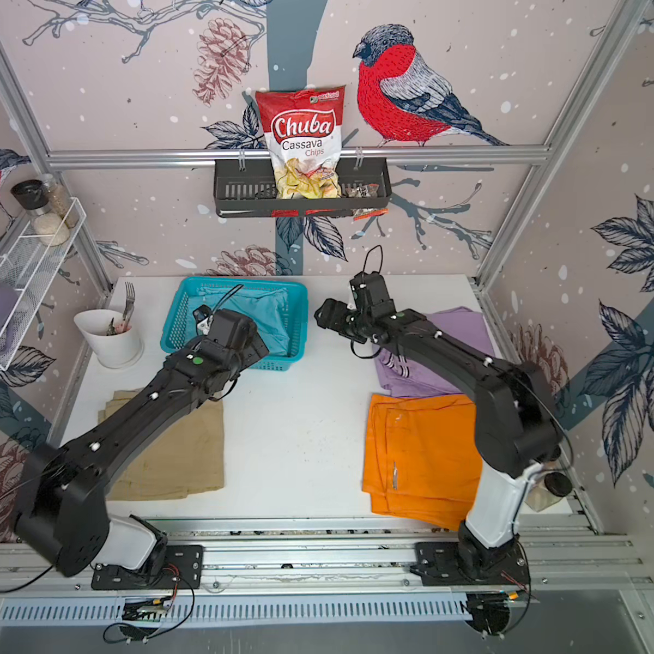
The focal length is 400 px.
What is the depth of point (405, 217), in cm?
114.3
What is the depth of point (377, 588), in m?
0.730
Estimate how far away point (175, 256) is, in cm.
122.1
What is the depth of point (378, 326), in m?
0.704
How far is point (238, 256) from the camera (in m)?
1.221
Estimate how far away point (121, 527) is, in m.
0.543
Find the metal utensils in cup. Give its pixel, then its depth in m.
(123, 325), 1.020 m
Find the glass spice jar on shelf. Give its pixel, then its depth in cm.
(62, 200), 87.5 cm
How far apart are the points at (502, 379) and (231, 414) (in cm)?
60.9
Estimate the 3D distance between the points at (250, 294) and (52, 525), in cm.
75.4
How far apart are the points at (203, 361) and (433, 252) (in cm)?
90.5
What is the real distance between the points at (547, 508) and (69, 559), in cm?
85.1
